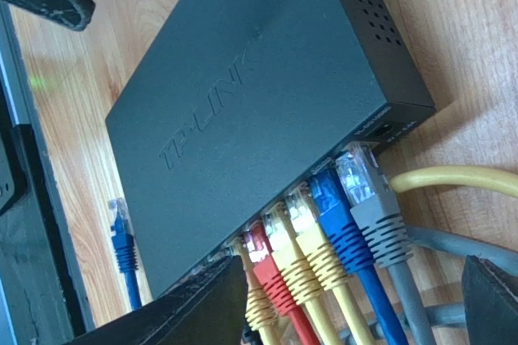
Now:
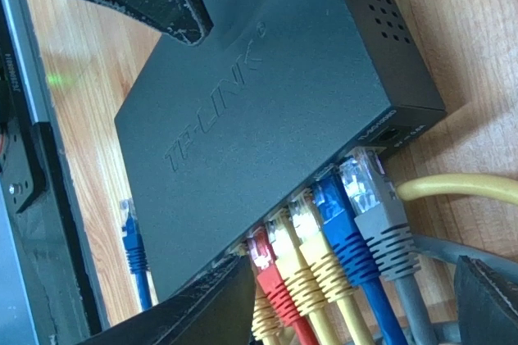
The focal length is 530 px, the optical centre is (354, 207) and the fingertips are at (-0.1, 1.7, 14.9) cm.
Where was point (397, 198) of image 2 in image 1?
[390, 190]
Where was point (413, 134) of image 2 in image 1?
[404, 130]
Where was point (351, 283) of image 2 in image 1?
[346, 271]
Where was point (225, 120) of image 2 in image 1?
[222, 118]
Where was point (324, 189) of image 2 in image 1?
[320, 183]
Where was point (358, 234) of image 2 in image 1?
[354, 224]
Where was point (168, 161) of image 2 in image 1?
[163, 159]
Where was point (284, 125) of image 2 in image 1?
[282, 122]
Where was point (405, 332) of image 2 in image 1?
[399, 316]
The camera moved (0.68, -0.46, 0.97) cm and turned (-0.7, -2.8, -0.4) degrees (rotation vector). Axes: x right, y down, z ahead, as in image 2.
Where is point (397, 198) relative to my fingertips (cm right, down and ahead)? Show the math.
Match in image 1: (390, 190)
Lens distortion: small
Without the rotation = (390, 190) rotated by (0.7, 2.8, 0.4) degrees = (416, 184)
Shift in x = 416 - 397 = 19 px
Pixels from centre = 416 - 354 = 62 px
Depth = (focal length * move right - pixels from centre * move ahead) / shift = (530 * 0.68 - 62 * 0.97) / 19 = (360.4 - 60.14) / 19 = 300.26 / 19 = 15.8 cm
Right of the camera = (x - centre x) * depth / focal length = (397 - 354) * 15.8 / 530 = 1.3 cm
Down from the camera = (y - centre y) * depth / focal length = (198 - 207) * 15.8 / 530 = -0.3 cm
From the fingertips = (right, down, depth) - fingertips = (1.3, -0.3, 15.8) - (-0.1, 1.7, 14.9) = (1.4, -2.0, 0.9) cm
Would closing now pinch that exact spot? no
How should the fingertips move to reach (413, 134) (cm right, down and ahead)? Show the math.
Match in image 1: (404, 130)
Lens distortion: small
Without the rotation = (404, 130) rotated by (0.7, 2.8, 0.4) degrees = (431, 123)
Shift in x = 431 - 413 = 18 px
Pixels from centre = 431 - 354 = 77 px
Depth = (focal length * move right - pixels from centre * move ahead) / shift = (530 * 0.68 - 77 * 0.97) / 18 = (360.4 - 74.69) / 18 = 285.71 / 18 = 15.9 cm
Right of the camera = (x - centre x) * depth / focal length = (413 - 354) * 15.9 / 530 = 1.8 cm
Down from the camera = (y - centre y) * depth / focal length = (134 - 207) * 15.9 / 530 = -2.2 cm
From the fingertips = (right, down, depth) - fingertips = (1.8, -2.2, 15.9) - (-0.1, 1.7, 14.9) = (1.9, -3.9, 1.0) cm
Would closing now pinch that exact spot? no
